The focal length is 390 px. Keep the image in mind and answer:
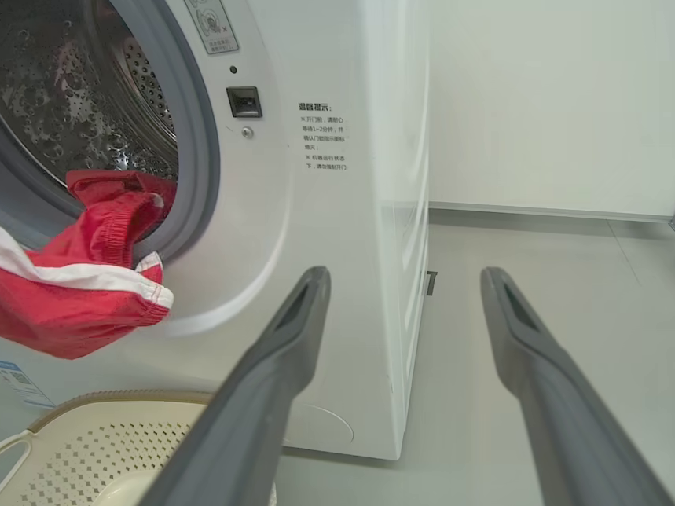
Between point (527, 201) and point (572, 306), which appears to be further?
point (527, 201)

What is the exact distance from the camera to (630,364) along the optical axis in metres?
0.552

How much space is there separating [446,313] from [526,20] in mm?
561

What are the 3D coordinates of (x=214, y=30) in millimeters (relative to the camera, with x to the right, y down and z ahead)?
(-78, -144, 265)

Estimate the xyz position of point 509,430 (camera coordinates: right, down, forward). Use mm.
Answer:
(241, 251, 500)

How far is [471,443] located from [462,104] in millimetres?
644

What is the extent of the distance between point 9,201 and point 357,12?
418 mm

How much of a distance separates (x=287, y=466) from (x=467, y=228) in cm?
73.0

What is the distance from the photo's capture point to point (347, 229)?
0.296 m

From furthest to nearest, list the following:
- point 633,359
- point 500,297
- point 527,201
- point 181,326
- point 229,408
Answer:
point 527,201 > point 633,359 > point 181,326 > point 500,297 > point 229,408

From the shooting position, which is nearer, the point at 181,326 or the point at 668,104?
the point at 181,326

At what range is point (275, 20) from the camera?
238mm

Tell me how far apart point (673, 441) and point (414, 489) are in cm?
35.9

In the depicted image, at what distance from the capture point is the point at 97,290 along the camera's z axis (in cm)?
29.4

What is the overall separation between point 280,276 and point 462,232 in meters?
0.748

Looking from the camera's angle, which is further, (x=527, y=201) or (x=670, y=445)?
(x=527, y=201)

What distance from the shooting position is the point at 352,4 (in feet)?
0.734

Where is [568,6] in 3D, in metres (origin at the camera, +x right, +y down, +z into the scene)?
(0.405, -0.437, 0.636)

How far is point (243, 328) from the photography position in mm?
387

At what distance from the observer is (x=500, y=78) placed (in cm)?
73.3

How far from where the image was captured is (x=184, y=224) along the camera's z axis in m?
0.353

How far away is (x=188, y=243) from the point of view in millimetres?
368

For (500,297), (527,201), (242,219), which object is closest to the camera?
(500,297)
